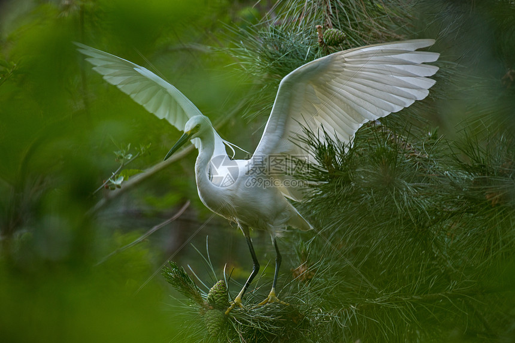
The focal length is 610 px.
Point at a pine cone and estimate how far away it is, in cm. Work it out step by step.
Pixel: (218, 296)
Edge pixels: (218, 309), (220, 280)
Size in pixels = √((220 − 218)² + (309 − 280)²) = 29 px
Real size ≈ 5.3 cm
Distance = focal length × real size ÷ size in pixels = 610 × 5.3 ÷ 29 = 111.5 cm
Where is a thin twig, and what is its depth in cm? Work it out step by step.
Pixel: (153, 169)
Edge pixels: (86, 215), (243, 103)
Size in pixels = √((243 − 86)² + (215 − 103)²) = 193 px
Real size ≈ 52.5 cm
Distance = focal length × real size ÷ size in pixels = 610 × 52.5 ÷ 193 = 165.9 cm
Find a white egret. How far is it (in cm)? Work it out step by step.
Pixel: (293, 111)
Edge pixels: (167, 156), (433, 81)
Size in pixels = √((433 − 167)² + (156 − 81)²) = 276 px
Real size ≈ 61.0 cm
Distance = focal length × real size ÷ size in pixels = 610 × 61.0 ÷ 276 = 134.8 cm
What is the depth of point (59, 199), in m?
0.578
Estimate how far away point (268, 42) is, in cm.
142.6
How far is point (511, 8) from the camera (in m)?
1.114
